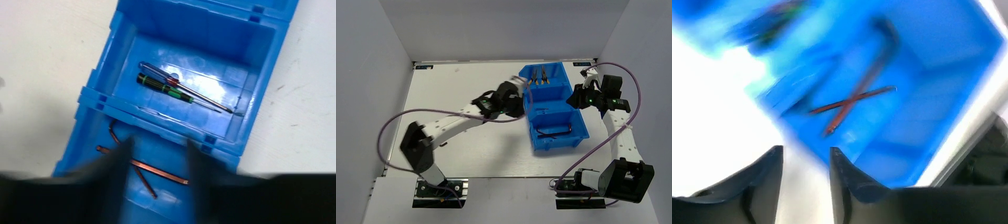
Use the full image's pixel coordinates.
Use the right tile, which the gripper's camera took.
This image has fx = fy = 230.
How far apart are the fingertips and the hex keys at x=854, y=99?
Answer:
Around 205 mm
